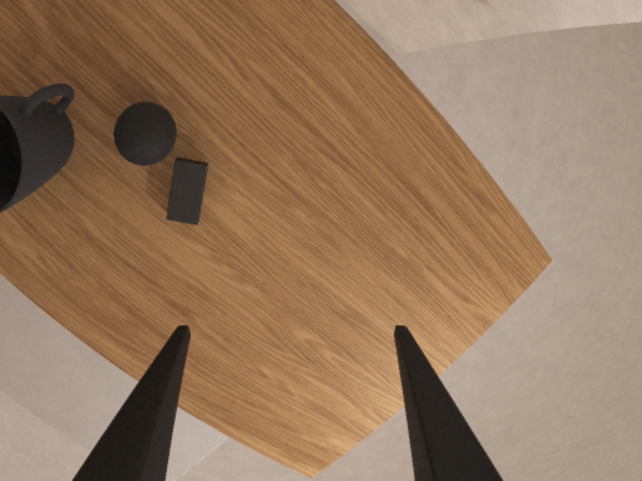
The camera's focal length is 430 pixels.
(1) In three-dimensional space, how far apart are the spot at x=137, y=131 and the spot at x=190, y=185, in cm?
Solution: 7.7
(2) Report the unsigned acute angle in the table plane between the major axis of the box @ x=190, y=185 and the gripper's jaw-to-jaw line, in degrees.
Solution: 77
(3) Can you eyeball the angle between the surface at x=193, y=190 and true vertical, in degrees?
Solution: 90
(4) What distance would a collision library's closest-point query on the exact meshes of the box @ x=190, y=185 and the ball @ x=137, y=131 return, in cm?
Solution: 0.9
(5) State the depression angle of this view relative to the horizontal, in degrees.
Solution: 68
